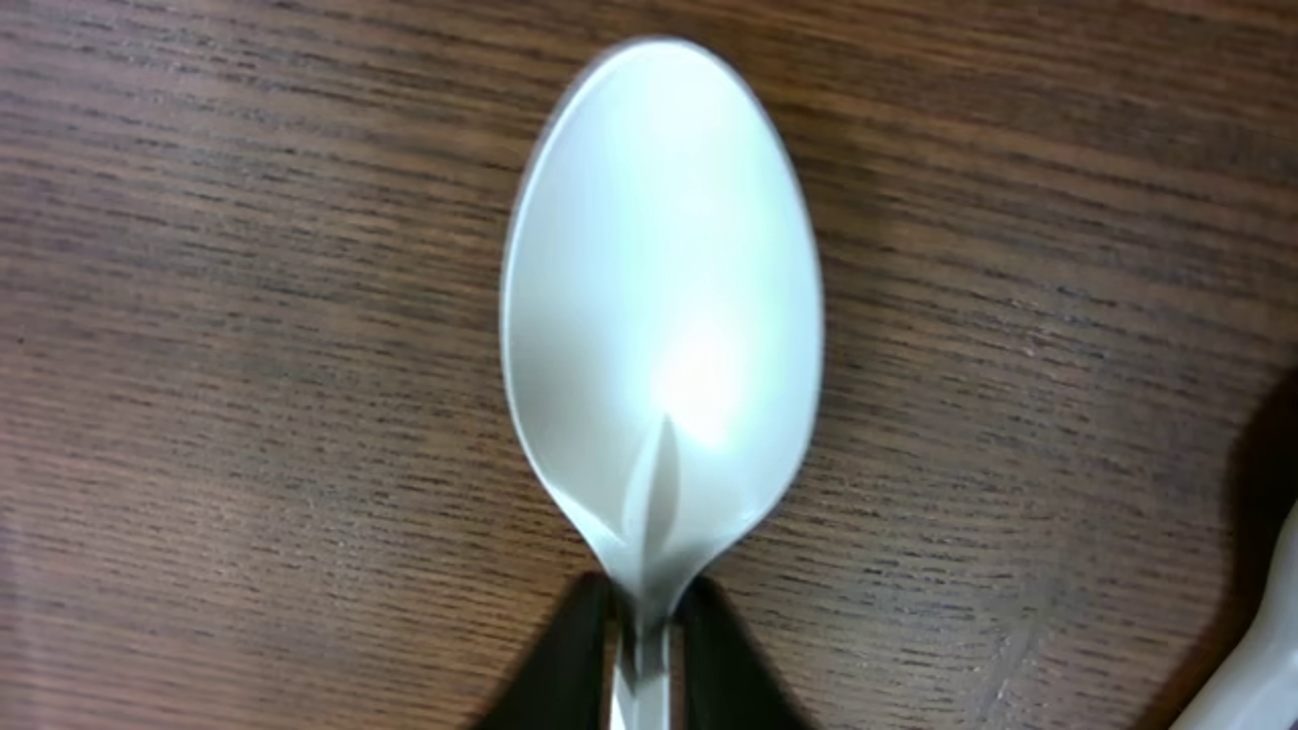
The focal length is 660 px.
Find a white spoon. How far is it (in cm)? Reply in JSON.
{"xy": [664, 323], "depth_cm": 8.4}
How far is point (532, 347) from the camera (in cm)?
8.6
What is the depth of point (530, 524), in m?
0.097
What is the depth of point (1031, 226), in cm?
8.1
